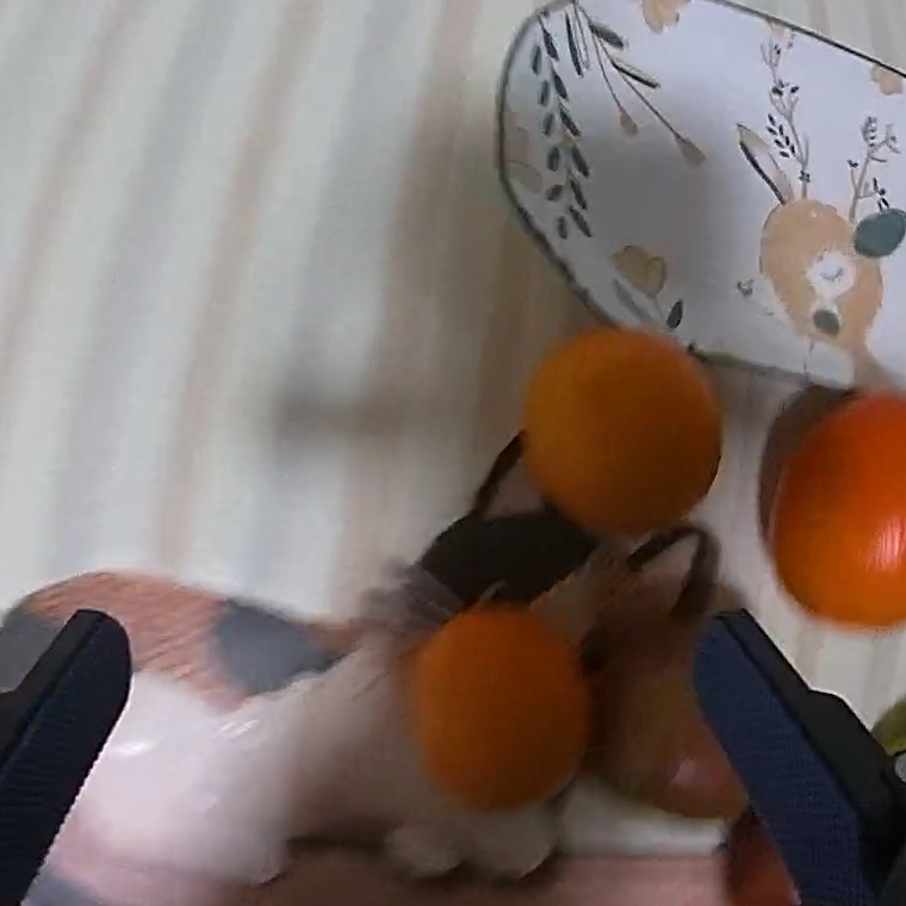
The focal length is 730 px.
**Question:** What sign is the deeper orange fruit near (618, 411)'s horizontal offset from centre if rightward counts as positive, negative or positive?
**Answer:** Positive.

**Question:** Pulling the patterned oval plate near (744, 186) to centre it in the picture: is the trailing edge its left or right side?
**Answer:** Right.

